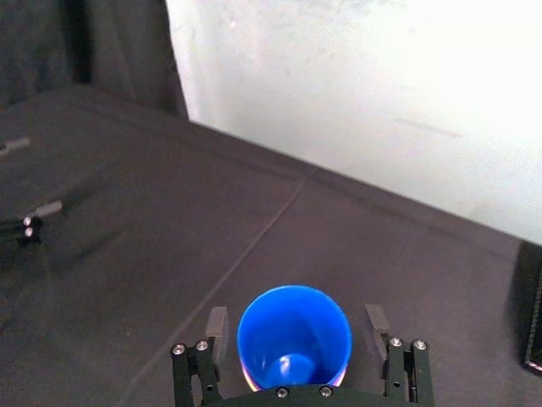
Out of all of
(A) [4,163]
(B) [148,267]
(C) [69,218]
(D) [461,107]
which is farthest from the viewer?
(D) [461,107]

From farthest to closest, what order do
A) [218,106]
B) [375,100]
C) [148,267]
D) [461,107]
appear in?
[218,106] > [375,100] > [461,107] > [148,267]

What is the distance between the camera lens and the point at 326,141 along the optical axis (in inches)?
30.02

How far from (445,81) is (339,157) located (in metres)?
0.275

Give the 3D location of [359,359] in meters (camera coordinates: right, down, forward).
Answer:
(0.071, 0.126, 0.277)

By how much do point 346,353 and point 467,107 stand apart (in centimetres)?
51.8

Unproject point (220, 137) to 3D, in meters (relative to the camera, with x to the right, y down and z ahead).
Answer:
(-0.084, -0.112, 0.524)

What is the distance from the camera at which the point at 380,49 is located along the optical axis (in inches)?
22.59

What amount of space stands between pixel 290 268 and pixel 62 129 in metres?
0.477

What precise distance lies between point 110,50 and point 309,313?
75.2cm

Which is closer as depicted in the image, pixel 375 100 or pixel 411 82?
pixel 411 82

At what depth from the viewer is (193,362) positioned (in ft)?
0.484

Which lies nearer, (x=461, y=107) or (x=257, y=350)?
(x=257, y=350)

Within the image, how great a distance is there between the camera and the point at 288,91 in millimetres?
740

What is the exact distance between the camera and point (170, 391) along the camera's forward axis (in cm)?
26.4

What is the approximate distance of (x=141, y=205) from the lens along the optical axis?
0.420 metres

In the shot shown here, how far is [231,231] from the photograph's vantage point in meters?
0.383

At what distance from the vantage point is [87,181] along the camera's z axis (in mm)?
458

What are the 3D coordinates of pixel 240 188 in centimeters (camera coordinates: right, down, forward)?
(-4.5, -2.6, 43.7)

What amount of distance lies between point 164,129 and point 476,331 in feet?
1.645

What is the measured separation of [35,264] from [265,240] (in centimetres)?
25.1

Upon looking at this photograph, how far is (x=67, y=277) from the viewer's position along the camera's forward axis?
1.130ft

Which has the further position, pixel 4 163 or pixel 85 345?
pixel 4 163
